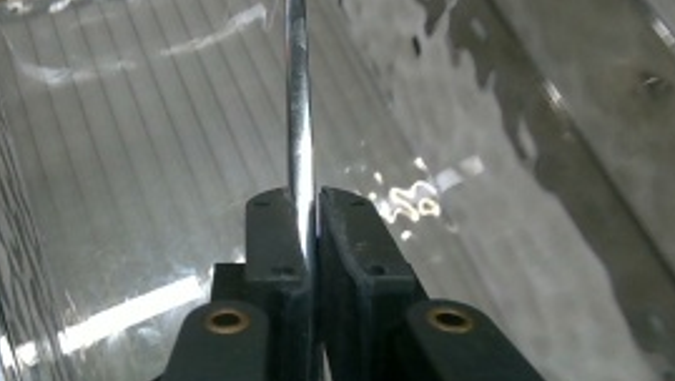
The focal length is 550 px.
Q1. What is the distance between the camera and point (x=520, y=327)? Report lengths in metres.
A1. I'd say 0.204 metres.

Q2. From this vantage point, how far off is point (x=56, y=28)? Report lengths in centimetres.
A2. The depth is 21.0 centimetres.

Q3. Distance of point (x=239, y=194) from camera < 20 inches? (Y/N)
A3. Y

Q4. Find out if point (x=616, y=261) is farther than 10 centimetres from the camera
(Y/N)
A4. Y

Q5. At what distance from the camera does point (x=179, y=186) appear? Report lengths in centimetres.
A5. The camera is 19.8 centimetres from point (x=179, y=186).

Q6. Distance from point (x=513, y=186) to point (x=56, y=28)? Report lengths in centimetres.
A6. 18.4 centimetres

